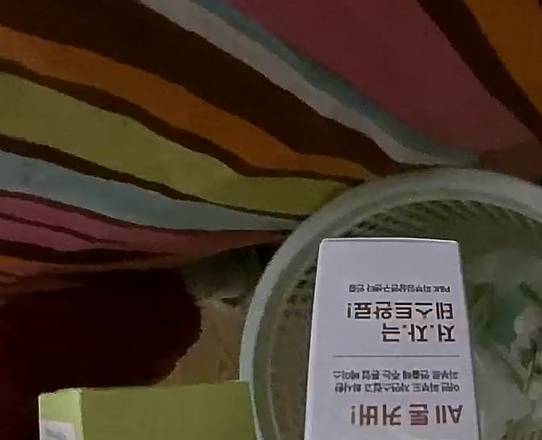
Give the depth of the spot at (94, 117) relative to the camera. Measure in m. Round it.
0.15
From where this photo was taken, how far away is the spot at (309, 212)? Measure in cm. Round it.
26
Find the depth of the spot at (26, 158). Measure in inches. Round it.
7
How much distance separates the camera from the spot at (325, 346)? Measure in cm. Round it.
10
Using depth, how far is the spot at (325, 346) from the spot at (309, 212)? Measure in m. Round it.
0.17
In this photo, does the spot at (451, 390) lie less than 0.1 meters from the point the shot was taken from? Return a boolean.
true
